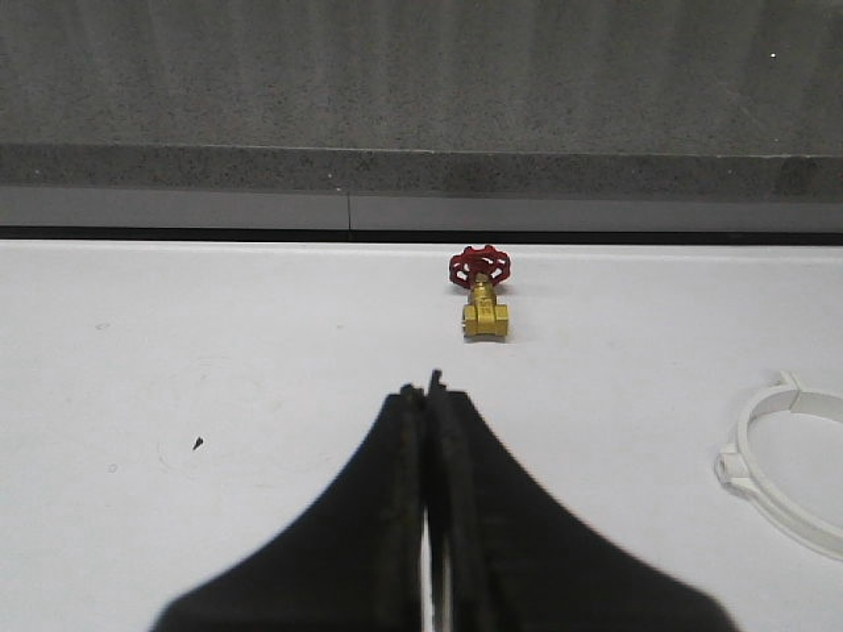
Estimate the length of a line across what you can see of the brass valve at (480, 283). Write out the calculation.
Physical size ≈ 7.2 cm
Edges: (480, 249), (480, 335)
Size in pixels = 335 - 249 = 86 px
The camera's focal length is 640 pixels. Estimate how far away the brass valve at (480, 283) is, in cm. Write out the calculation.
Depth = focal length * physical size / size in pixels = 640 * 7.2 / 86 = 53.6 cm
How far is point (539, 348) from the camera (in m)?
0.498
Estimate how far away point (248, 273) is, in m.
0.564
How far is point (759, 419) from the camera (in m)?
0.448
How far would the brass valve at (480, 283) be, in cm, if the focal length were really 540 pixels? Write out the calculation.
Depth = focal length * physical size / size in pixels = 540 * 7.2 / 86 = 45.2 cm
